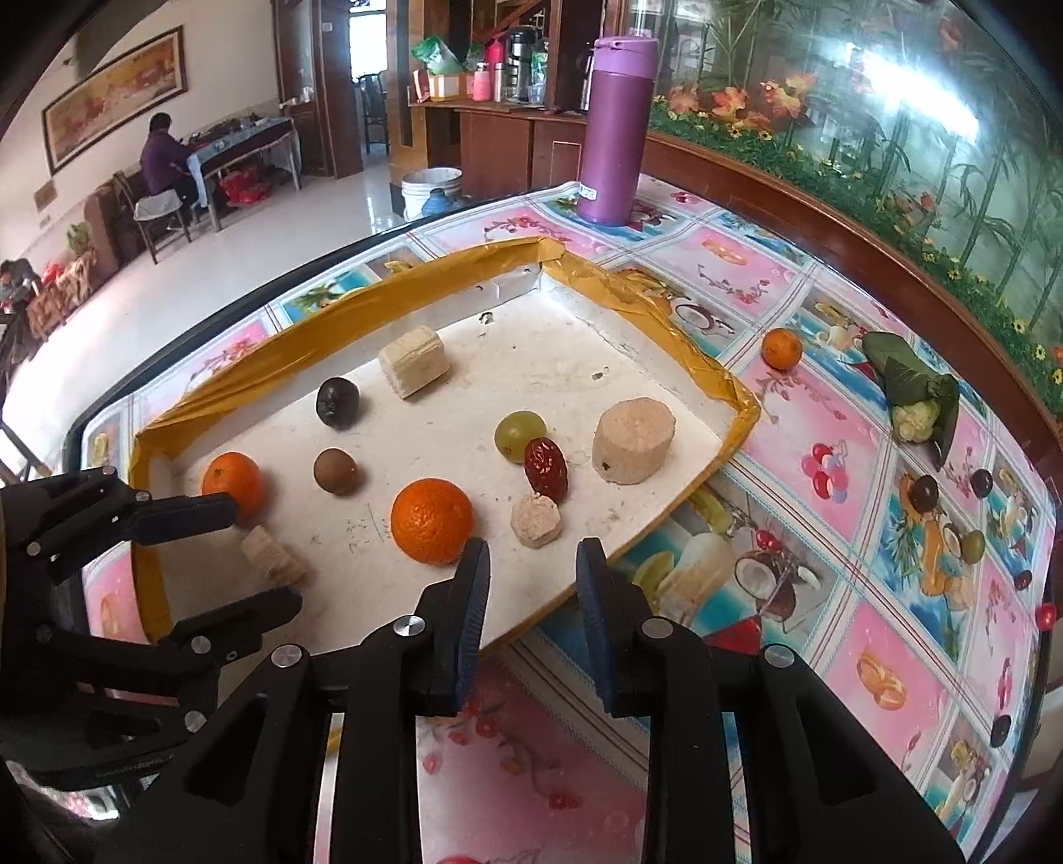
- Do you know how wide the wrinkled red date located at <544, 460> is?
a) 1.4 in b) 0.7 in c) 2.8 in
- b) 0.7 in
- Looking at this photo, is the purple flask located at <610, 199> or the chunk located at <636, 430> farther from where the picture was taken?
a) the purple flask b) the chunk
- a) the purple flask
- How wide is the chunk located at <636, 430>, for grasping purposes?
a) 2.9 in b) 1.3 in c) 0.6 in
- b) 1.3 in
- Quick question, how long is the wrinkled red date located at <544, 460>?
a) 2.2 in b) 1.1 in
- b) 1.1 in
